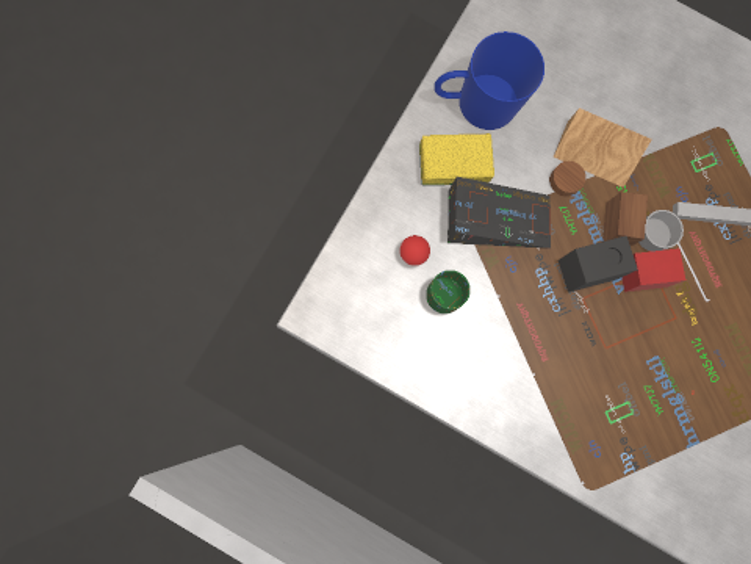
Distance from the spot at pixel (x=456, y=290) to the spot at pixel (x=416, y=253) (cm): 8.4
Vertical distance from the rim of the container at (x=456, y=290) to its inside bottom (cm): 4.5
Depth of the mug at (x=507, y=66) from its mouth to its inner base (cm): 11.6
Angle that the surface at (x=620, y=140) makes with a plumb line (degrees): 49
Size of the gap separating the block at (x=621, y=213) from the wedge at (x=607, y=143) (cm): 2.7
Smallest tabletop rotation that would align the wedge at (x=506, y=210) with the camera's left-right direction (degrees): 2
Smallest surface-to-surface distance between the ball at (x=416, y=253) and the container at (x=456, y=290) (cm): 2.6
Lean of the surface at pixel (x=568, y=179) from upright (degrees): 90
